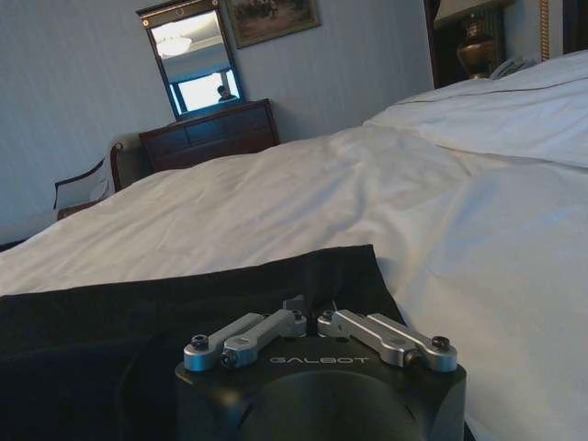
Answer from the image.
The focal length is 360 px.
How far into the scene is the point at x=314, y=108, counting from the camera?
Roughly 349.6 centimeters.
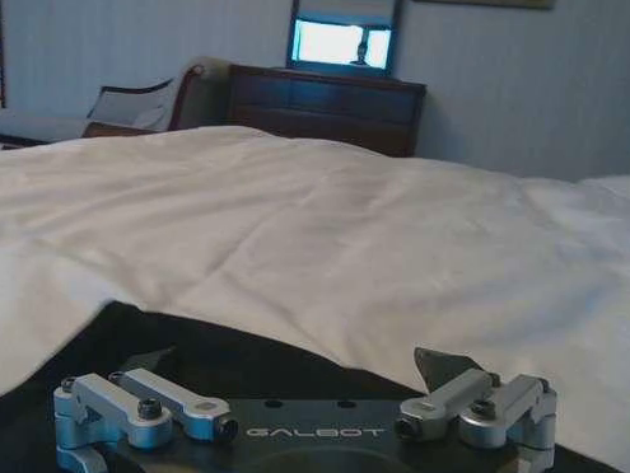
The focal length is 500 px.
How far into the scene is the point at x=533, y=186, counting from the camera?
Roughly 115.2 centimeters.
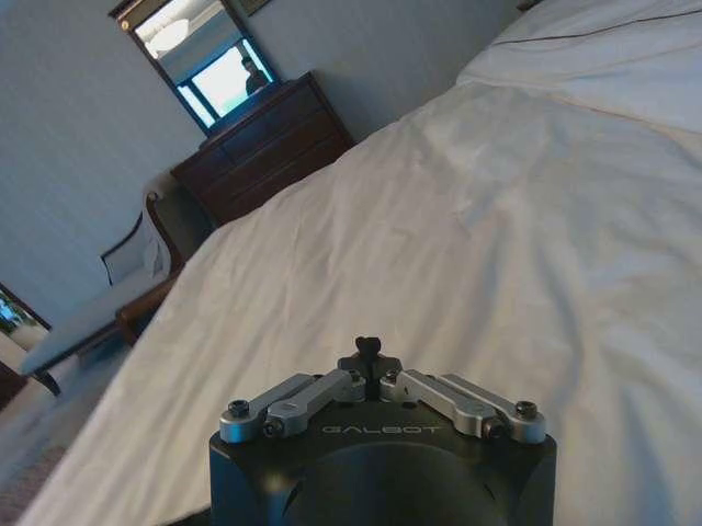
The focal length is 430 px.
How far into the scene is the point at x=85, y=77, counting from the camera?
Roughly 305.7 centimeters.
